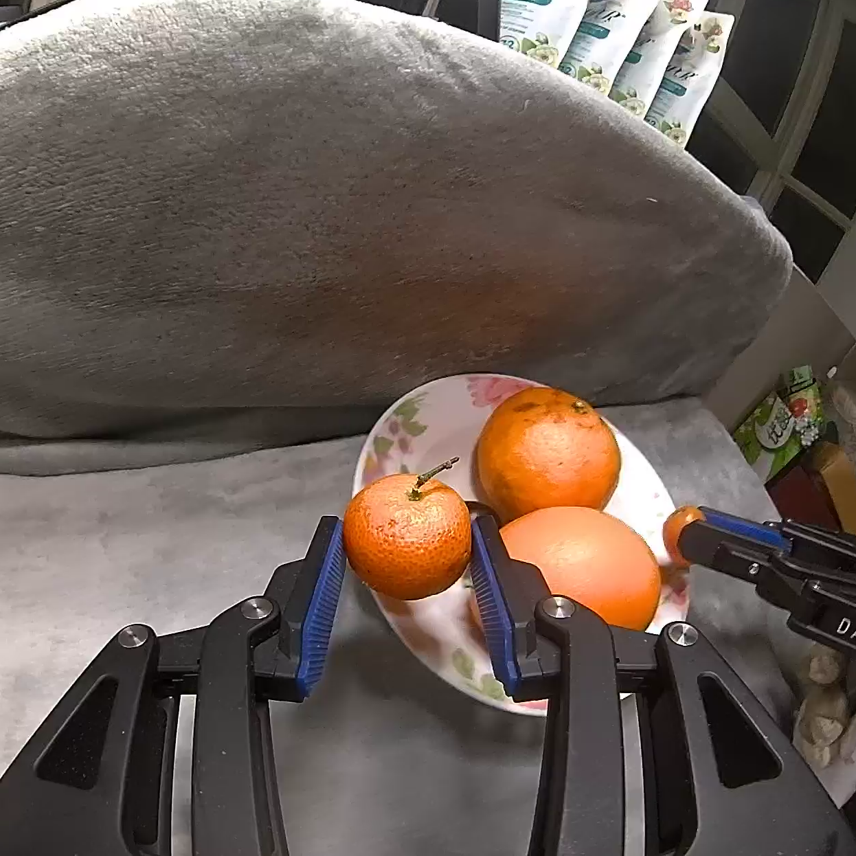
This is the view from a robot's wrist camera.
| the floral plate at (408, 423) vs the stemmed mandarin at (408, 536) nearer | stemmed mandarin |
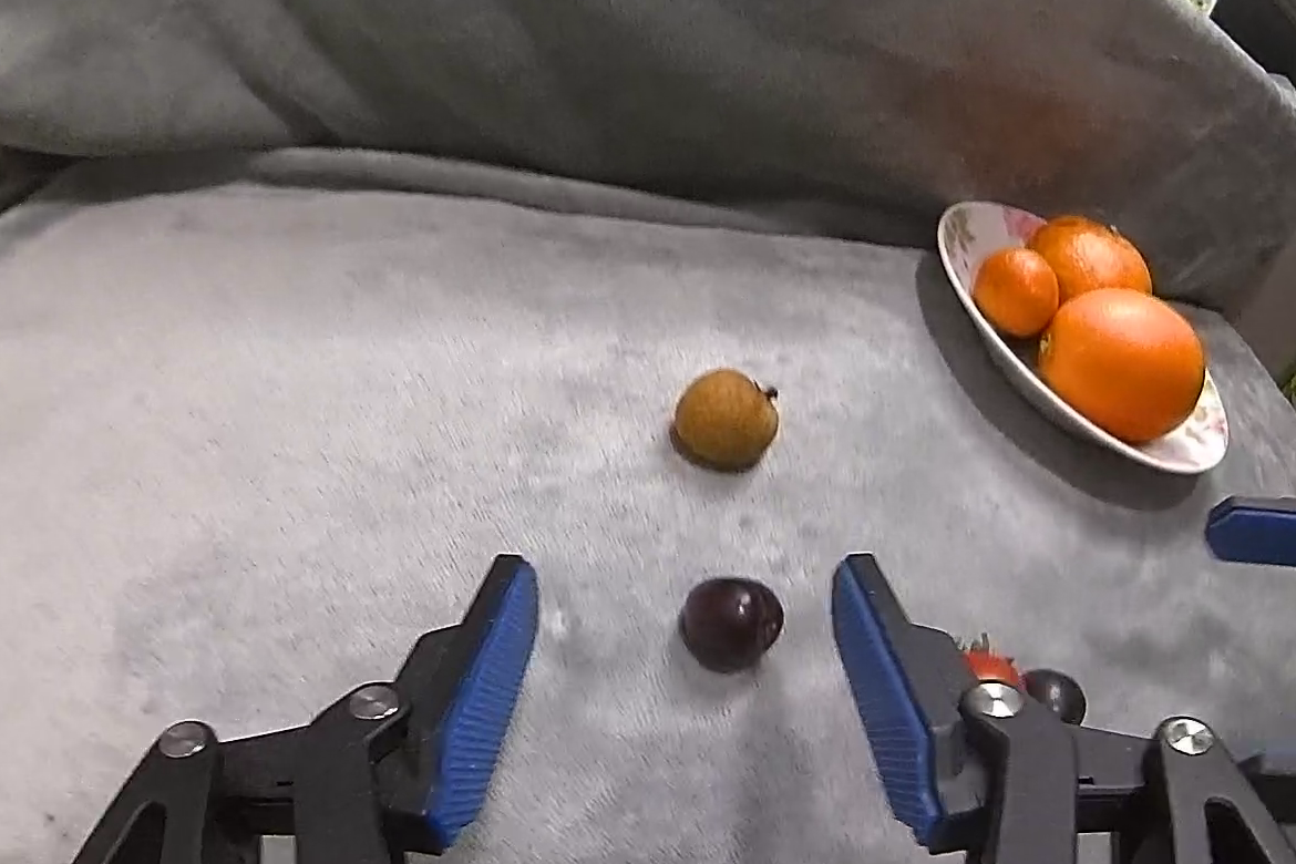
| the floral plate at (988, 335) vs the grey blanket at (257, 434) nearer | grey blanket |
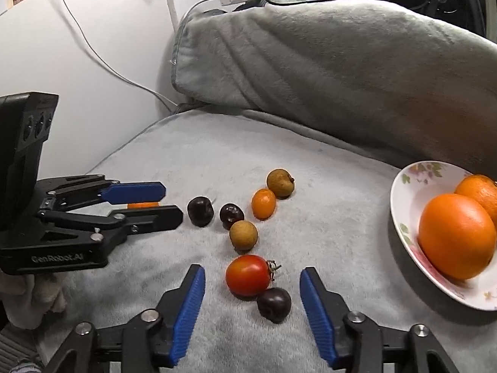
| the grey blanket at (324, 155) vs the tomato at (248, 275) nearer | tomato |
